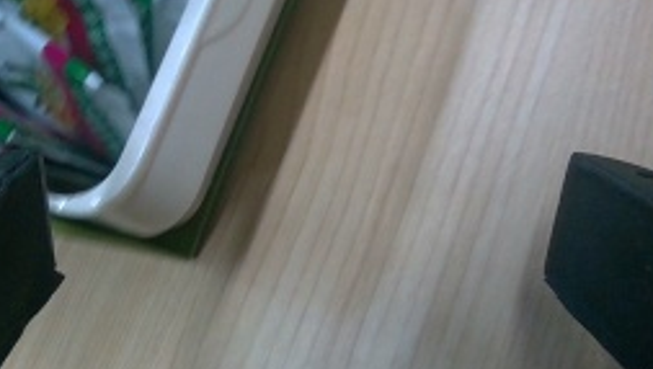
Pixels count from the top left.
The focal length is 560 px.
Estimate the camera's range to the surface at (14, 238).
Around 7.4 cm

Estimate the camera's range to the surface at (120, 205).
Around 10.9 cm

Estimate the camera's range to the surface at (29, 94).
Around 12.9 cm

Estimate the camera's range to the surface at (176, 218).
Around 12.6 cm

Estimate the camera's range to the surface at (594, 352).
Around 11.6 cm

